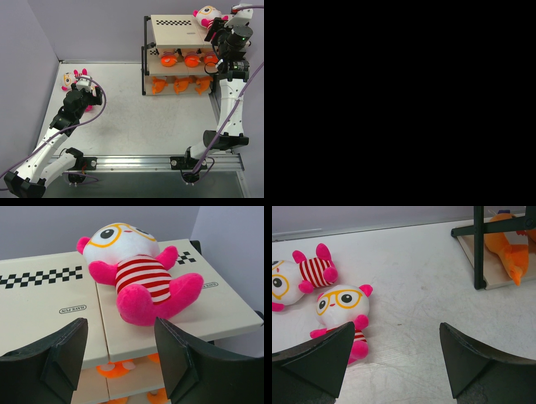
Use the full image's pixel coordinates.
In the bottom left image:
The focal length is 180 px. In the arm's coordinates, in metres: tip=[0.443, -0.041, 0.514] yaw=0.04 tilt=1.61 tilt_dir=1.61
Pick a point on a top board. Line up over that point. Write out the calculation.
Top board: pixel (33, 306)
Spot straight below the gripper: (120, 360)
Gap right in the picture ~ -0.138 m
Gap up in the picture ~ 0.088 m
Picture right, in the arm's axes = (cos(yaw), sin(yaw)) = (cos(0.04), sin(0.04)) = (0.999, 0.040)
Picture up, in the arm's axes = (-sin(yaw), cos(yaw)) = (-0.040, 0.999)
Move = gap right * picture right + gap up * picture up = -0.138 * (0.999, 0.040) + 0.088 * (-0.040, 0.999) = (-0.141, 0.082) m
Target = tip + move = (0.443, -0.041) + (-0.141, 0.082) = (0.302, 0.041) m
Distance to move = sqrt((-0.141)**2 + 0.082**2) = 0.163 m
Already lined up (within 0.02 m)? 0.163 >= 0.02, so no
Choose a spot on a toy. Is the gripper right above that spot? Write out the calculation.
Toy: pixel (139, 280)
Spot straight below the gripper: (120, 360)
Gap right in the picture ~ 0.026 m
Gap up in the picture ~ 0.073 m
Picture right, in the arm's axes = (cos(yaw), sin(yaw)) = (cos(0.04), sin(0.04)) = (0.999, 0.040)
Picture up, in the arm's axes = (-sin(yaw), cos(yaw)) = (-0.040, 0.999)
Move = gap right * picture right + gap up * picture up = 0.026 * (0.999, 0.040) + 0.073 * (-0.040, 0.999) = (0.023, 0.074) m
Target = tip + move = (0.443, -0.041) + (0.023, 0.074) = (0.466, 0.033) m
Distance to move = sqrt(0.023**2 + 0.074**2) = 0.077 m
Lined up (within 0.02 m)? 0.077 >= 0.02, so no
